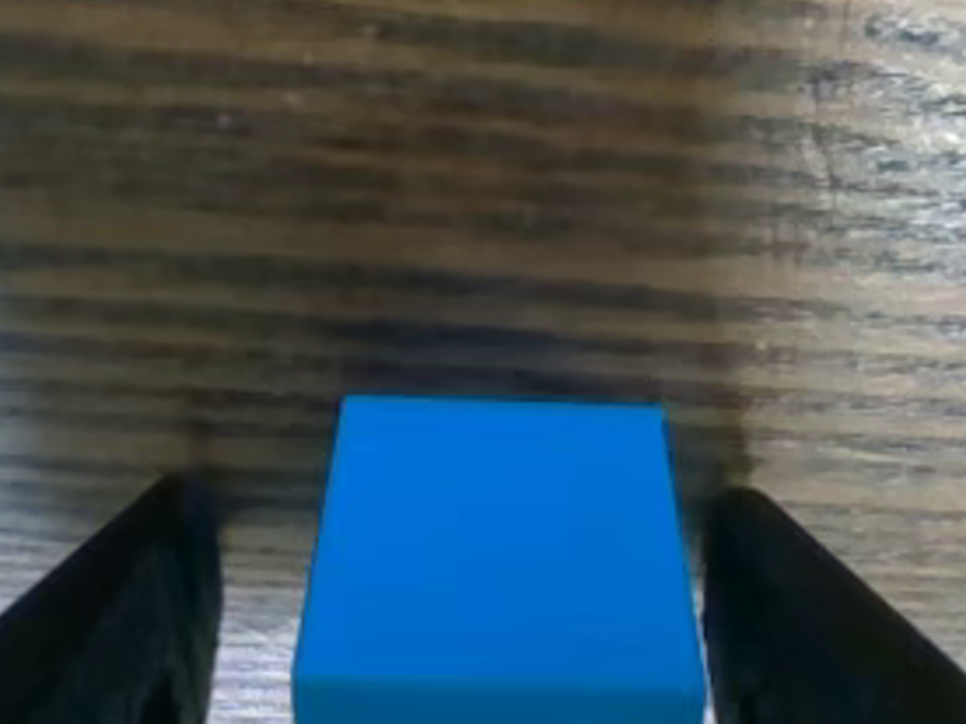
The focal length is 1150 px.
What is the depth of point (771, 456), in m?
0.094
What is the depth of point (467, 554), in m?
0.078
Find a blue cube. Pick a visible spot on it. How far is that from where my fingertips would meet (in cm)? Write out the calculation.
Where the fingertips would meet: at (456, 550), depth ≈ 9.9 cm
Blue cube: at (502, 680), depth ≈ 6.9 cm
Forward = object depth − fingertip depth = 6.9 − 9.9 = -3.0 cm
Right of the fingertips ≈ 0.3 cm
Down from the fingertips ≈ -0.1 cm
Distance = √(forward² + right² + down²) = √((-3.0)² + 0.3² + (-0.1)²) = 3.0 cm
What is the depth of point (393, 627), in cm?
7.3
